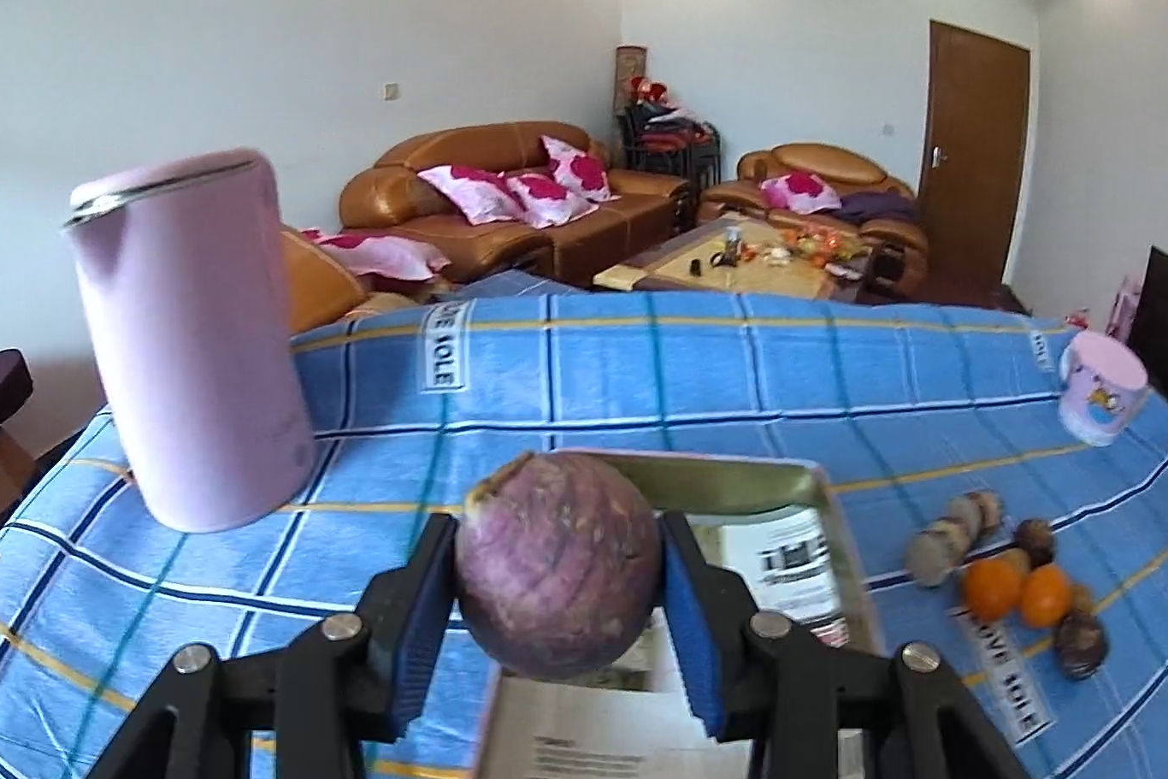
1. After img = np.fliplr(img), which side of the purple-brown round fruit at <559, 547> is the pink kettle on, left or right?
right
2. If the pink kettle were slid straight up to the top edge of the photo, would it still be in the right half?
no
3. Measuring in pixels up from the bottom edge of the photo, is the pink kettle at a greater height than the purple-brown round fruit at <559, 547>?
yes
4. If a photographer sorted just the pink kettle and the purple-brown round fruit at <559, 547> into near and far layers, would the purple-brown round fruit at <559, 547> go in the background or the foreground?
the foreground
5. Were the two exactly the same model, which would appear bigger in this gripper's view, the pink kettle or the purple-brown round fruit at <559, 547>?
the purple-brown round fruit
